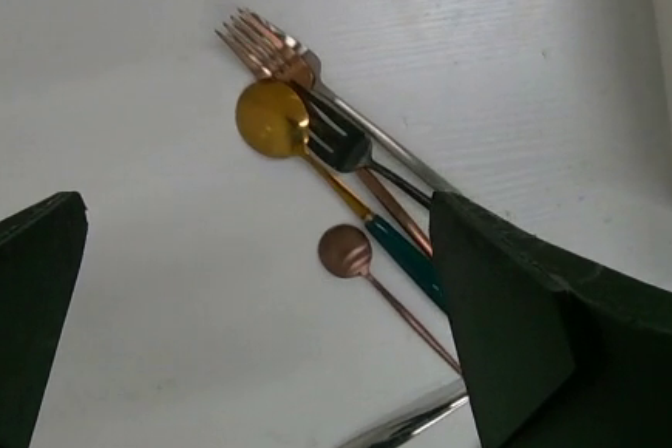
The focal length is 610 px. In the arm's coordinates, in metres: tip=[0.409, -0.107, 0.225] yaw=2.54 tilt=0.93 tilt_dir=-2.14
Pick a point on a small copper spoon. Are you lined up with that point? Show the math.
Small copper spoon: at (345, 246)
Spot straight below the gripper: (282, 179)
Gap right in the picture ≈ 0.036 m
Gap up in the picture ≈ -0.038 m
Picture right, in the arm's axes = (cos(yaw), sin(yaw)) = (cos(2.54), sin(2.54)) = (-0.824, 0.566)
Picture up, in the arm's axes = (-sin(yaw), cos(yaw)) = (-0.566, -0.824)
Move = gap right × picture right + gap up × picture up = 0.036 × (-0.824, 0.566) + (-0.038) × (-0.566, -0.824) = (-0.008, 0.052) m
New position = tip + move = (0.409, -0.107) + (-0.008, 0.052) = (0.401, -0.055) m
Length of the move = √((-0.008)² + 0.052²) = 0.053 m
Lined up (within 0.02 m)? 0.053 ≥ 0.02, so no
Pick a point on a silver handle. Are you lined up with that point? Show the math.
Silver handle: at (390, 434)
Spot straight below the gripper: (282, 179)
Gap right in the picture ≈ 0.062 m
Gap up in the picture ≈ -0.150 m
Picture right, in the arm's axes = (cos(yaw), sin(yaw)) = (cos(2.54), sin(2.54)) = (-0.824, 0.566)
Picture up, in the arm's axes = (-sin(yaw), cos(yaw)) = (-0.566, -0.824)
Move = gap right × picture right + gap up × picture up = 0.062 × (-0.824, 0.566) + (-0.150) × (-0.566, -0.824) = (0.034, 0.159) m
New position = tip + move = (0.409, -0.107) + (0.034, 0.159) = (0.443, 0.052) m
Length of the move = √(0.034² + 0.159²) = 0.163 m
Lined up (within 0.02 m)? 0.163 ≥ 0.02, so no
